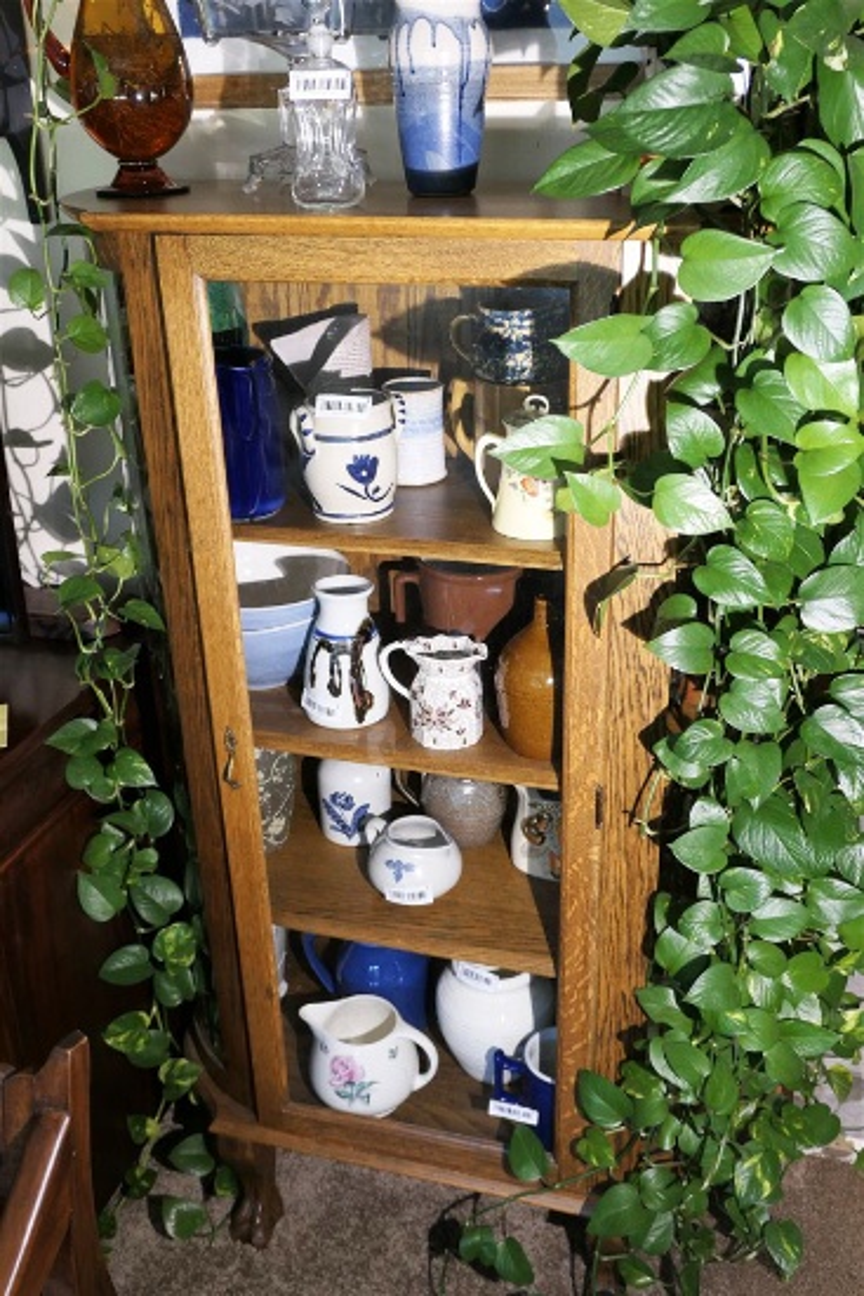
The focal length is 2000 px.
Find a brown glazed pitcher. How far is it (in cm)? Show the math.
Position in the image: (457, 594)
Edges: (394, 594), (512, 597)
Span in the image = sqrt((512 - 394)**2 + (597 - 594)**2) = 118 px
True span ~ 15.7 cm
Depth = focal length * true span / span in the image = 2000 * 15.7 / 118 = 266.1 cm
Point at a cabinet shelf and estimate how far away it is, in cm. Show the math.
Position in the image: (424, 524)
Edges: (349, 213), (453, 1184)
Span in the image = sqrt((453 - 349)**2 + (1184 - 213)**2) = 977 px
True span ~ 127.3 cm
Depth = focal length * true span / span in the image = 2000 * 127.3 / 977 = 260.6 cm
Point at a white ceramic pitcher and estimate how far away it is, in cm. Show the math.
Position in the image: (366, 1054)
Edges: (300, 1009), (415, 1089)
Span in the image = sqrt((415 - 300)**2 + (1089 - 1009)**2) = 140 px
True span ~ 20.5 cm
Depth = focal length * true span / span in the image = 2000 * 20.5 / 140 = 292.9 cm
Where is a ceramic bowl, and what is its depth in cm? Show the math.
Position in the image: (281, 580)
Edges: (241, 599), (342, 554)
Span in the image = sqrt((342 - 241)**2 + (599 - 554)**2) = 111 px
True span ~ 14.9 cm
Depth = focal length * true span / span in the image = 2000 * 14.9 / 111 = 268.5 cm
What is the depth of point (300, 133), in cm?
250.0
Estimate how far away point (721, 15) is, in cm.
209.9
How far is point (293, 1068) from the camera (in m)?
2.996
